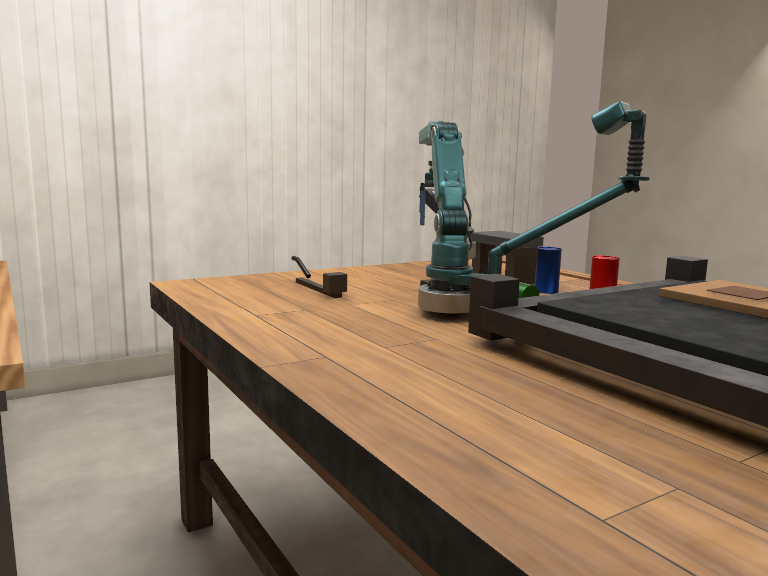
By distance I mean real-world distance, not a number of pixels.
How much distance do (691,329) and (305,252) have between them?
9.345 ft

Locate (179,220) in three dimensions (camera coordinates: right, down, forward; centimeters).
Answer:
(-108.5, -35.8, 326.3)

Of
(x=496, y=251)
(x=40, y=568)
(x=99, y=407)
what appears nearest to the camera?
(x=496, y=251)

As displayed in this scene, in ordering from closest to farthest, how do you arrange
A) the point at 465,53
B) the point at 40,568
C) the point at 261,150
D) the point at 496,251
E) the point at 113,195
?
1. the point at 496,251
2. the point at 40,568
3. the point at 113,195
4. the point at 261,150
5. the point at 465,53

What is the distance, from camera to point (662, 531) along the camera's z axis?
0.618m

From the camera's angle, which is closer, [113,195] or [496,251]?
[496,251]

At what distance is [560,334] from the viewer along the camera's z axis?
3.464ft

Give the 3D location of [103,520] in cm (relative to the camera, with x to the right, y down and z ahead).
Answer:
(-90.2, 74.8, 197.8)

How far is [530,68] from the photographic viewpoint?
4370mm

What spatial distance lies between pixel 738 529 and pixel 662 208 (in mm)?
4830

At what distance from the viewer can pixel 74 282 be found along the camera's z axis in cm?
304.6

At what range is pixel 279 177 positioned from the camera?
3518mm

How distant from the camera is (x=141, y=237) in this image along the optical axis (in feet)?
10.422

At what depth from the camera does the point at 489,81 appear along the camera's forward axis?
419.7 centimetres

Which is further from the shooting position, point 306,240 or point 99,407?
point 306,240

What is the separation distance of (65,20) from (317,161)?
142.1 centimetres

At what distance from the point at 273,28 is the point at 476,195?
1.752 m

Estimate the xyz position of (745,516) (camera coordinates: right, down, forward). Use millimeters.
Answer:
(381, 241, 648)

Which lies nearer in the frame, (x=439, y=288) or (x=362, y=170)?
(x=439, y=288)

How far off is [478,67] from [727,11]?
1.924 meters

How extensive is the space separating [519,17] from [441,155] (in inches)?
128.30

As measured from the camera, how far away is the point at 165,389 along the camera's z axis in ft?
10.277

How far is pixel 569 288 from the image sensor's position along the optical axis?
1.892 meters
